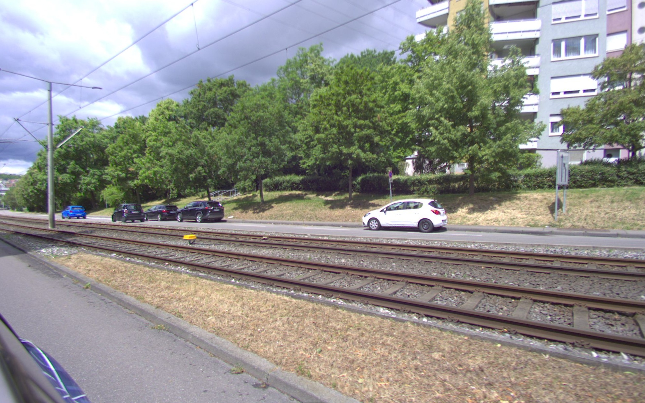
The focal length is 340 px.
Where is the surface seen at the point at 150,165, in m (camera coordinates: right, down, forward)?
(-19.63, -3.99, 39.46)

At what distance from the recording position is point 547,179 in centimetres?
2071

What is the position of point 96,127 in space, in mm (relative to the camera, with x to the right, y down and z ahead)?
(-35068, -11201, 53312)

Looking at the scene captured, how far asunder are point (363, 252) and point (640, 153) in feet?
85.2

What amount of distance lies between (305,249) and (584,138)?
1991 cm

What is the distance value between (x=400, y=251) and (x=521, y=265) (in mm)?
2632

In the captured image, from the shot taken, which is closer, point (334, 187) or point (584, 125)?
point (584, 125)

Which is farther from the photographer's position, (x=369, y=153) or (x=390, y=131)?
(x=390, y=131)

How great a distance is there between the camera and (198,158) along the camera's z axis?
103 feet

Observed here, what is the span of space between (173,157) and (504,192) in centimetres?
2625

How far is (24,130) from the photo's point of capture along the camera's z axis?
22.4m

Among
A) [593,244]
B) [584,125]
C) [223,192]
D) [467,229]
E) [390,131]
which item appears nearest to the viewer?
[593,244]

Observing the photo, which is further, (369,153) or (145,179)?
(145,179)

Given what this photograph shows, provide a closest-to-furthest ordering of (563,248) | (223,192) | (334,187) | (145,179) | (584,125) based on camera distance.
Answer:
1. (563,248)
2. (584,125)
3. (334,187)
4. (145,179)
5. (223,192)

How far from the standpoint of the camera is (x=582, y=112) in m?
19.4

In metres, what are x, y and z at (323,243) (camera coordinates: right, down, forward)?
(0.21, 1.47, 11.80)

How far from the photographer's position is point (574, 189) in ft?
55.9

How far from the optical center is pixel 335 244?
1140 cm

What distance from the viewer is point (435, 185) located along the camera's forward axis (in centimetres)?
2449

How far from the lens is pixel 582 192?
16287 mm

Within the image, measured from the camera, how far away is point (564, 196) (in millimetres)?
15221

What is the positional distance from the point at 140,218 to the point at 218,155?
870 cm

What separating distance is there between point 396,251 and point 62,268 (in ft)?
25.7
